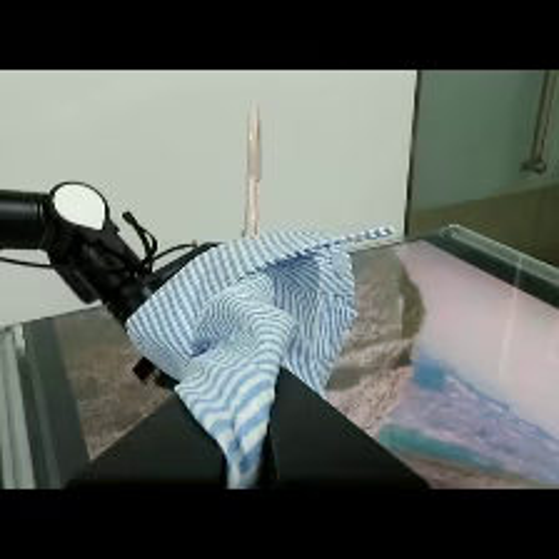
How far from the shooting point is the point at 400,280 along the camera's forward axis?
125.8cm

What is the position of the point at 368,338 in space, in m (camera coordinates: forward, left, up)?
(1.025, -0.225, -0.050)

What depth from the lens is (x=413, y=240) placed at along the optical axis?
148.5 centimetres

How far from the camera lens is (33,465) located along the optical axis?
2.501 ft

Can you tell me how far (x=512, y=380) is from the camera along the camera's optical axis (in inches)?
34.95

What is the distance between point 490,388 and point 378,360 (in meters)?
0.175

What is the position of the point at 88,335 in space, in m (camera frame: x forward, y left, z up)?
(1.100, 0.296, -0.049)

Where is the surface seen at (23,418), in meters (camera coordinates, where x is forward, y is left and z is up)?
(0.861, 0.329, -0.163)

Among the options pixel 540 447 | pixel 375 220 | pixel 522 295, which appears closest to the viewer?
pixel 540 447

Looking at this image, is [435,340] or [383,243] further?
[383,243]

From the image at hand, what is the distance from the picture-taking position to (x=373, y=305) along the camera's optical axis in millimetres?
1145

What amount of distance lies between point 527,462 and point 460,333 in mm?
346

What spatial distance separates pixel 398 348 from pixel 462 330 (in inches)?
5.63

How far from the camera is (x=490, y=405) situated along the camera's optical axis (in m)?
0.830

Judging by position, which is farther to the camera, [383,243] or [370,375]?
[383,243]

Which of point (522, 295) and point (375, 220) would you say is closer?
point (522, 295)

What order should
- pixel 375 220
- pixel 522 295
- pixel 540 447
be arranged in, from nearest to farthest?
1. pixel 540 447
2. pixel 522 295
3. pixel 375 220

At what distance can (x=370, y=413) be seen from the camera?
0.825m

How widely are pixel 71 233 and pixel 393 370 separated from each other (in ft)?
1.812

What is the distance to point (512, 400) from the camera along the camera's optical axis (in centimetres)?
84.0

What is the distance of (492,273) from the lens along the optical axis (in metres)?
1.271

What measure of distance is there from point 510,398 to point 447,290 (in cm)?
39.5

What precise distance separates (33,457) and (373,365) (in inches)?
21.12
